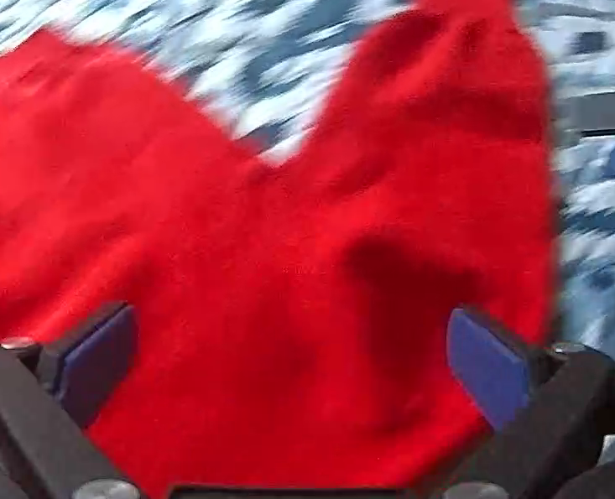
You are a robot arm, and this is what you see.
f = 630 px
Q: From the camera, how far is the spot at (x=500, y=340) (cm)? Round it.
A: About 12 cm.
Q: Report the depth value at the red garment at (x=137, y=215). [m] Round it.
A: Looks like 0.25 m.
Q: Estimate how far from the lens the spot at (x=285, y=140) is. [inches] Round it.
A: 11 in, roughly.
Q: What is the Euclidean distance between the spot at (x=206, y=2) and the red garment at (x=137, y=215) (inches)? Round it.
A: ~8 in
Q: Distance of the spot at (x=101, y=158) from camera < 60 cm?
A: yes
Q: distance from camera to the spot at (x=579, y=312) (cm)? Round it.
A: I'd estimate 22 cm.
